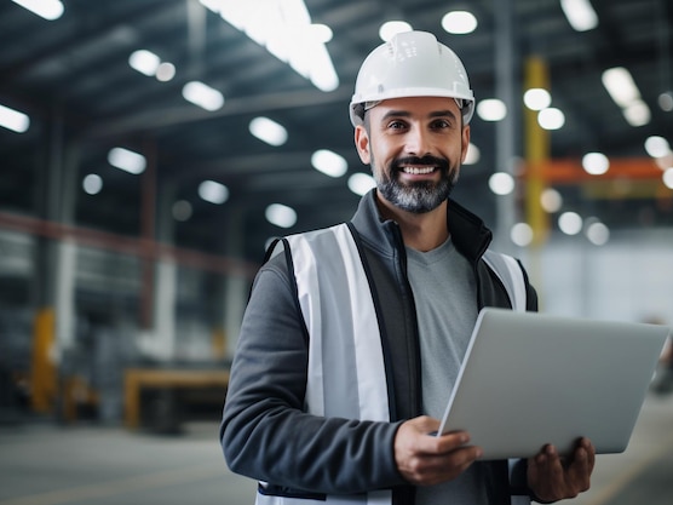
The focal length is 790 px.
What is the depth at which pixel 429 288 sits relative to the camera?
1629 millimetres

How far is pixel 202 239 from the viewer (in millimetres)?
21157

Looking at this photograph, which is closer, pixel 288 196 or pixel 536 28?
pixel 536 28

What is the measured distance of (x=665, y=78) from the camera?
12942 mm

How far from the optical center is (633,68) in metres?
13.7

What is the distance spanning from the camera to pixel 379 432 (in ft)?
4.20

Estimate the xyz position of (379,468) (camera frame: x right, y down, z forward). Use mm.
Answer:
(69, 345, 1265)

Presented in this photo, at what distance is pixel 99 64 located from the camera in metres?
6.83

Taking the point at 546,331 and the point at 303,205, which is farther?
the point at 303,205

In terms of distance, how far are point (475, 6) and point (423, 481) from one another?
9828 millimetres

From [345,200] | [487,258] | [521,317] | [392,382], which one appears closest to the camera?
[521,317]

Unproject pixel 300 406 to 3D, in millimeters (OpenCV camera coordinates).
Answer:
(-66, 285, 1468)

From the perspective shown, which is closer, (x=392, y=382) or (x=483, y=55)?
(x=392, y=382)

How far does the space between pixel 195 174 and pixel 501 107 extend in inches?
296

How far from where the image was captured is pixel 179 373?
37.8 ft

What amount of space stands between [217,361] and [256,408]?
13.9 metres

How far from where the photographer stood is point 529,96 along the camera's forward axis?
1233 cm

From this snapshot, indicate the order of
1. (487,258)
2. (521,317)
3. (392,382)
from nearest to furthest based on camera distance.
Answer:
(521,317) < (392,382) < (487,258)

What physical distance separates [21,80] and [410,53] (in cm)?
535

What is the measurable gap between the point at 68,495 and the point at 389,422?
5.64 meters

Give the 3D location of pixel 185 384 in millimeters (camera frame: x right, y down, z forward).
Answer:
(-2148, 1881, 11311)

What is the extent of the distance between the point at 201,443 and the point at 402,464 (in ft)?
30.1

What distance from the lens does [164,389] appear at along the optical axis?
36.9 ft
